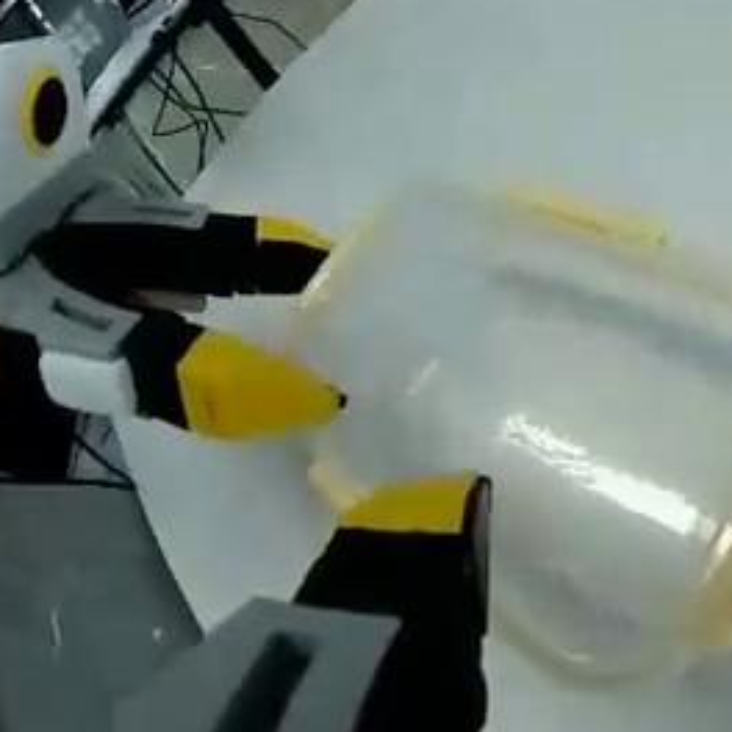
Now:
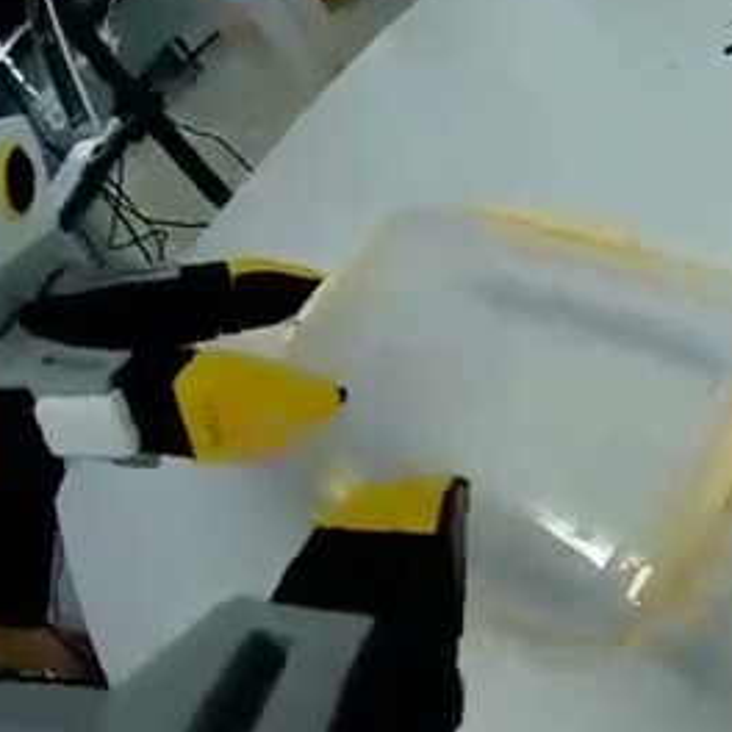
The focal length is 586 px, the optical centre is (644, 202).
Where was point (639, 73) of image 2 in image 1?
out of view
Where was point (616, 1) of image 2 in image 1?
out of view
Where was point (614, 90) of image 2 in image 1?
out of view
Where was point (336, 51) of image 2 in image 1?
out of view
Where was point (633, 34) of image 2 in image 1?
out of view
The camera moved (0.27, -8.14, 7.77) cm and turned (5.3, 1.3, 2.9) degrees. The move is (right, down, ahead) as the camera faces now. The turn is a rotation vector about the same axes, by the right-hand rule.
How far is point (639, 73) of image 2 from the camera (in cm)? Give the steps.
Match in image 1: out of view, so can't triangulate
Depth ≈ 37.7 cm
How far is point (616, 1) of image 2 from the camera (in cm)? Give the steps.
Match in image 1: out of view, so can't triangulate
Depth ≈ 47.2 cm
